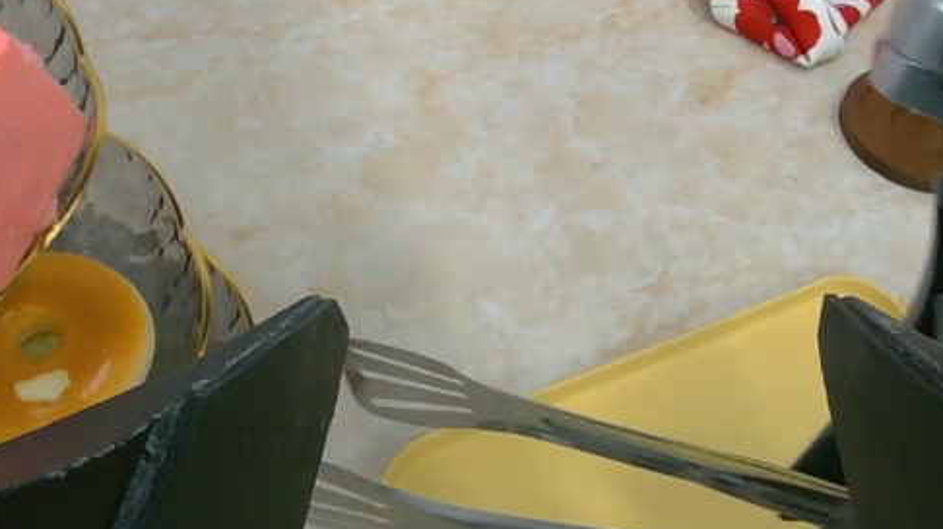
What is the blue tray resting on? The tray is actually yellow, and it rests on a marbled beige surface.
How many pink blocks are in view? There is one pink block.
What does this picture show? A gripper's two dark fingers reach over a marbled tabletop with slotted metal tongs, a tray, gold-rimmed glass dishes holding a pink block and a glossy orange ring-shaped item, and a floral cloth item at the top.
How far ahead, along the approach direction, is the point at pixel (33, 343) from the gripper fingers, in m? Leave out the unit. 0.062
